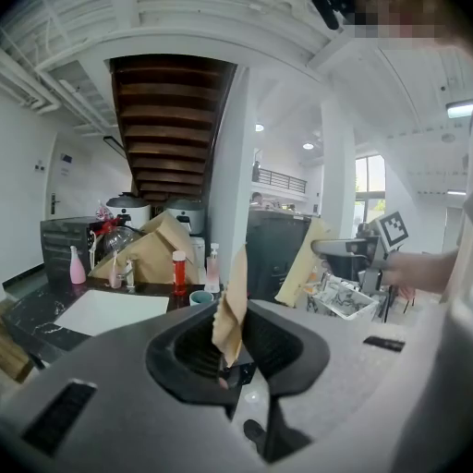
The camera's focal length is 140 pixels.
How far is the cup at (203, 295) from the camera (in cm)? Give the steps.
Physical span ≈ 8.4 cm
Edges: (189, 299), (212, 294)
Apparent span = √((212 - 189)² + (299 - 294)²) = 24 px
Depth = focal length · physical span / apparent span = 140 · 8.4 / 24 = 49.0 cm
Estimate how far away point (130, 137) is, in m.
1.44
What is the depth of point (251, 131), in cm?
92.4
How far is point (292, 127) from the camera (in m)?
1.73
